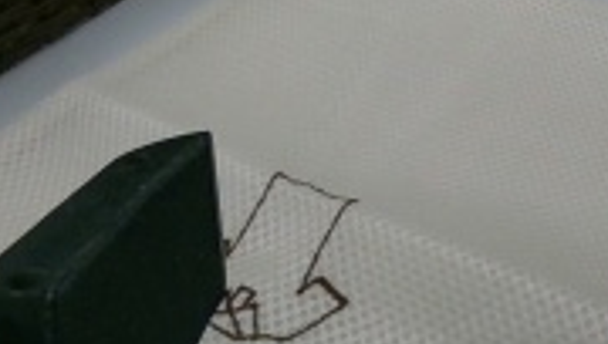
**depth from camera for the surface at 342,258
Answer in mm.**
About 244 millimetres from the camera.

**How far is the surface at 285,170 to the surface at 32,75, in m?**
About 0.142 metres.

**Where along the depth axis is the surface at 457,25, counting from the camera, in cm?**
I'd estimate 34.3 centimetres.

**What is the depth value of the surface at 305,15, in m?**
About 0.365 metres.

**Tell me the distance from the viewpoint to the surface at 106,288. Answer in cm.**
Estimated at 7.5 centimetres.

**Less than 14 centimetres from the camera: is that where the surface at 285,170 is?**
no

